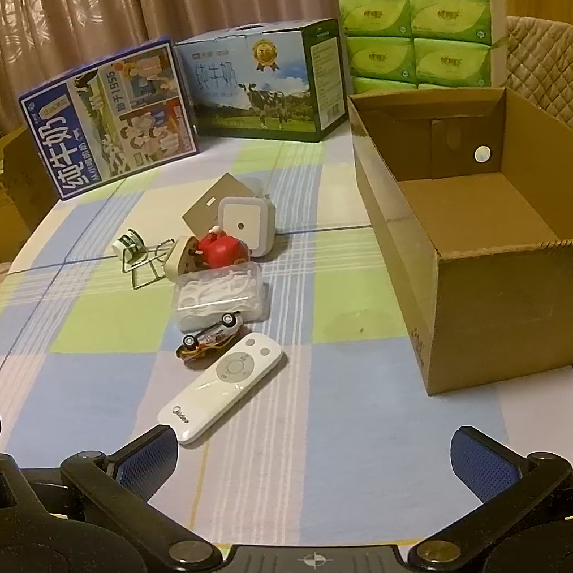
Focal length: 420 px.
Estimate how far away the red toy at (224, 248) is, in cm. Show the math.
Real size ≈ 4.1 cm
Endpoints: (207, 266), (235, 238)
Size in pixels = √((235 − 207)² + (266 − 238)²) = 40 px
Distance from the camera = focal length × real size ÷ size in pixels = 420 × 4.1 ÷ 40 = 43.0 cm
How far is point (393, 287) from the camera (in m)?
0.395
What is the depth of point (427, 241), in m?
0.229
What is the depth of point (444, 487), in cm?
25.8
